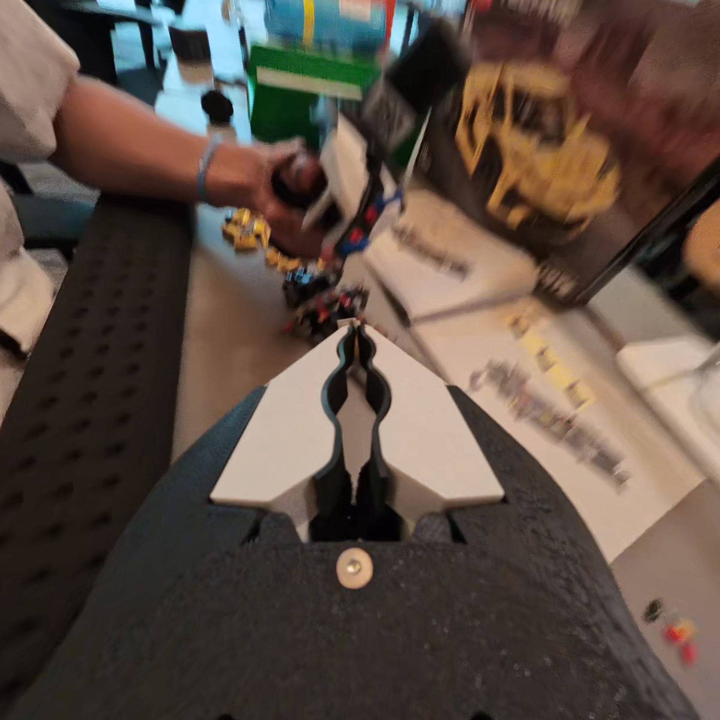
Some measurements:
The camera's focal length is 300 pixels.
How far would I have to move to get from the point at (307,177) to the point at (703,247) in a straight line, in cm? It comes to 38.1 centimeters.
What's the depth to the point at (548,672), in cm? Around 3.9 centimeters.
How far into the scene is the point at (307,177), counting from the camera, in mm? Maybe 201 millimeters.
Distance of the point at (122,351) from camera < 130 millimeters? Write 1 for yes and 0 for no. 0
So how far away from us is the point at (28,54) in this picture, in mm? 264 millimeters, roughly.
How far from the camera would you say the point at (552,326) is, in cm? 38.6 centimeters or so.
